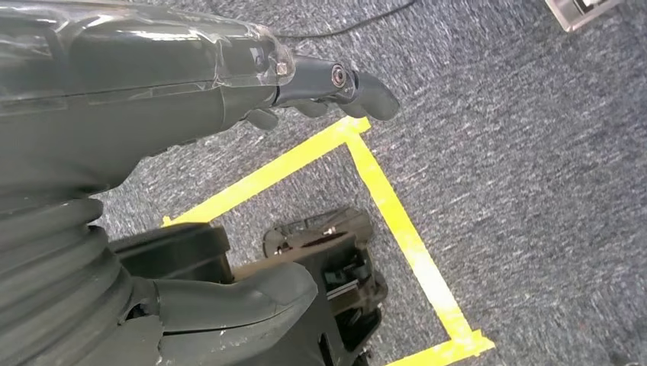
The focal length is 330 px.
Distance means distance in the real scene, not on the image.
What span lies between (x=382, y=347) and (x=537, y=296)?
1.221ft

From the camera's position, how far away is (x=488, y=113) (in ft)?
2.420

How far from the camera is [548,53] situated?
0.711m

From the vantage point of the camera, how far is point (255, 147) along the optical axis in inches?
32.61

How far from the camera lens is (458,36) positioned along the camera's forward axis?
0.743 m

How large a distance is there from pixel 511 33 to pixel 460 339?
0.709m

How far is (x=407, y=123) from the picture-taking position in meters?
0.766

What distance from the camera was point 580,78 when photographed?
0.701 metres

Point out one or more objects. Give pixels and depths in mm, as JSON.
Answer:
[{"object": "floor", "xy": [533, 152], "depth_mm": 725}]

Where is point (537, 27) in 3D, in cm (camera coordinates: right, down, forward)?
(46.6, -34.7, 71.3)

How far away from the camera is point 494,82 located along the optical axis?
734 millimetres

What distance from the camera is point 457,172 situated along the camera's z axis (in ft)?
2.462

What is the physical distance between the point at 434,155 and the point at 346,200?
9.05 inches

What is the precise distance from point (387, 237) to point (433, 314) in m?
0.211

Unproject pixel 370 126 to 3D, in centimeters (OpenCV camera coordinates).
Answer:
(10.8, -14.0, 78.1)
